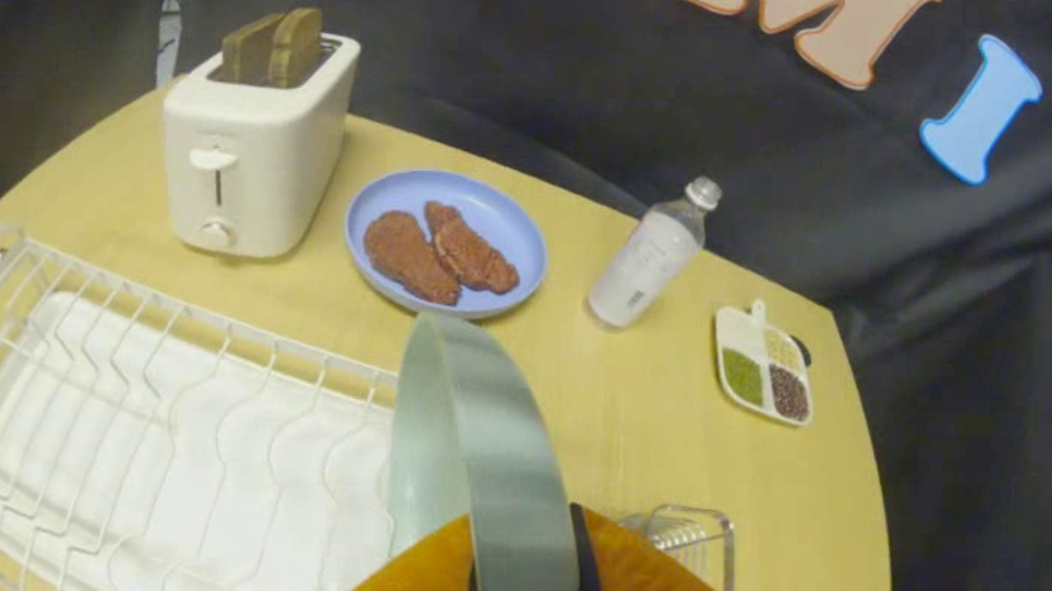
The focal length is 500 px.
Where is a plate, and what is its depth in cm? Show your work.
Position in the image: (399, 192)
Edge pixels: (345, 228), (545, 259)
Size in the image = sqrt((545 - 345)^2 + (259 - 228)^2) = 202 px
Physical size ≈ 19.9 cm
Distance = focal length * physical size / size in the image = 500 * 19.9 / 202 = 49.3 cm
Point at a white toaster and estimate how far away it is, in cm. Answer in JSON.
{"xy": [251, 135], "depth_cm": 28.3}
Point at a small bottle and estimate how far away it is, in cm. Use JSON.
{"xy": [668, 238], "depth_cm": 40.8}
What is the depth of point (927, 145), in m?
0.532
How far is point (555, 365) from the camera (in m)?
0.439
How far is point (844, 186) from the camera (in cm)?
62.9
